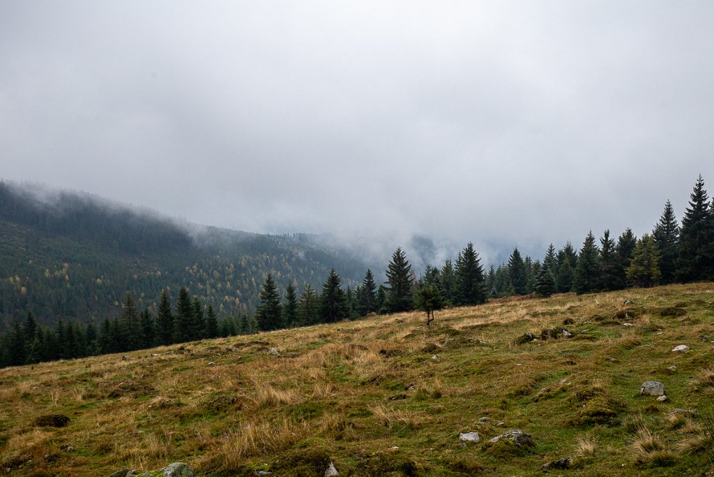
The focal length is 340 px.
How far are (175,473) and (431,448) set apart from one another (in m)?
4.80

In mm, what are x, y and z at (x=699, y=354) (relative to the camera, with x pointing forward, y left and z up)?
(10398, -10439, -3533)

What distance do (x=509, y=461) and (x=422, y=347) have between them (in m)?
12.4

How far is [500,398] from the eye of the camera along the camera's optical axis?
376 inches

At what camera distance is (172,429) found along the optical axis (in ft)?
33.6

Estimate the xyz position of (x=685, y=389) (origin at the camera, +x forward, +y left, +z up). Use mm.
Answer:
(8102, -7818, -3582)

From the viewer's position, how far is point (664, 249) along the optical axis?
57625mm

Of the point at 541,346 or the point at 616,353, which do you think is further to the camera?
the point at 541,346

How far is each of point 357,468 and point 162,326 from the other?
87.5m

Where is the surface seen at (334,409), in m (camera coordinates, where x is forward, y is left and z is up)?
(10.06, 0.67, -5.05)

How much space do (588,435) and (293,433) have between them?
6.29 m

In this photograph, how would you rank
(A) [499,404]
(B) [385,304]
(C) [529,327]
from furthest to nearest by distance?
(B) [385,304] > (C) [529,327] > (A) [499,404]

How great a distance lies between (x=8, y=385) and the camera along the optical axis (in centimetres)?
2020

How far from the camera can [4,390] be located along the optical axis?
57.5 feet

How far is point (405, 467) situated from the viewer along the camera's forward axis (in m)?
5.77

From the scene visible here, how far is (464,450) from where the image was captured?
22.2ft

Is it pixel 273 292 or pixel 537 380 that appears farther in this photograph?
pixel 273 292

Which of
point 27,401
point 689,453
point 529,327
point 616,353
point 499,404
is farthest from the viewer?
point 529,327

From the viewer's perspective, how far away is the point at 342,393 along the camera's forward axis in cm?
1184

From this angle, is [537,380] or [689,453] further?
[537,380]

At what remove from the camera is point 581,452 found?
598 cm

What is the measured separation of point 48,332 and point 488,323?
3942 inches

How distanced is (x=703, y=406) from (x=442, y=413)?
5.35 m
